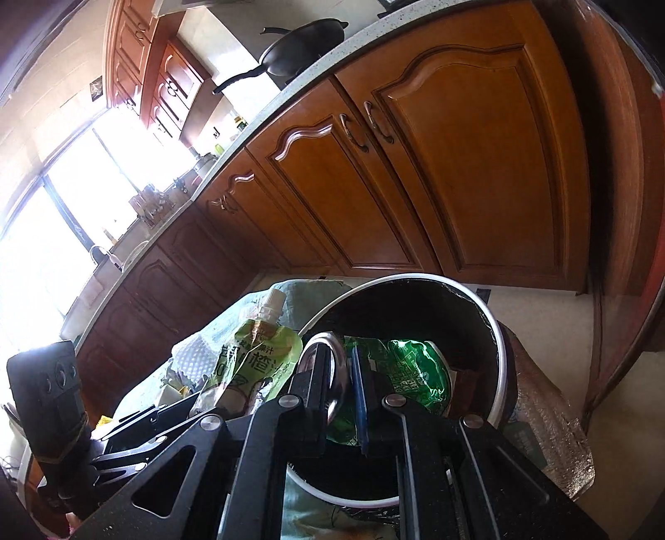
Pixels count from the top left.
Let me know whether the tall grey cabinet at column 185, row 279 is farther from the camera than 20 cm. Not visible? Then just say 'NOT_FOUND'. NOT_FOUND
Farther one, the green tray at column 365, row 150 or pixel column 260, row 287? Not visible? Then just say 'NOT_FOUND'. NOT_FOUND
